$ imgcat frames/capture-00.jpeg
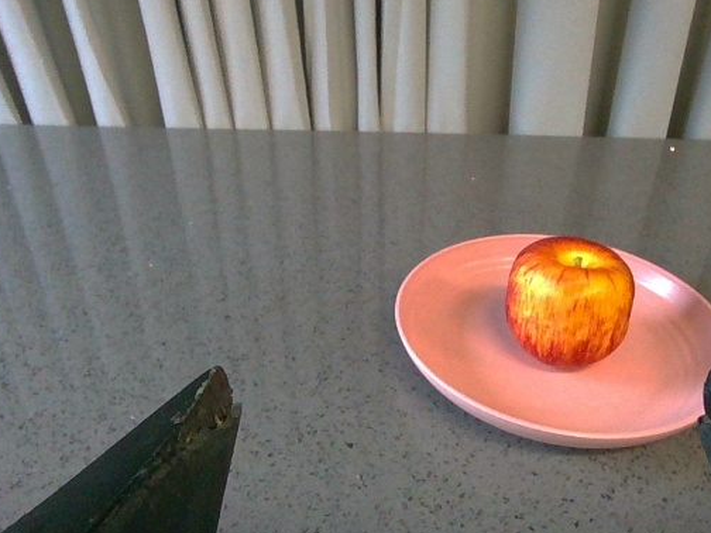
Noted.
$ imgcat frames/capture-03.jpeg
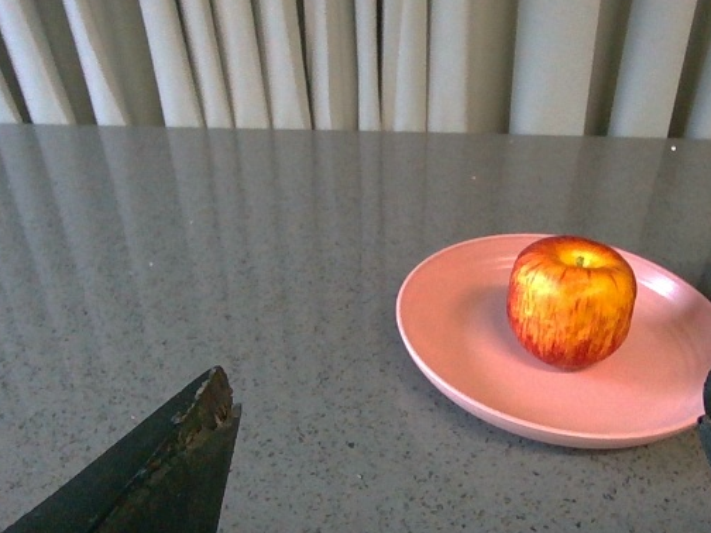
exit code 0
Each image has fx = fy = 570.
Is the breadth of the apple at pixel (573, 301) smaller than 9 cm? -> yes
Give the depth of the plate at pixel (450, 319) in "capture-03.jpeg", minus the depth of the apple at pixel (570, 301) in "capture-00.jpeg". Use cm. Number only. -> 7.0
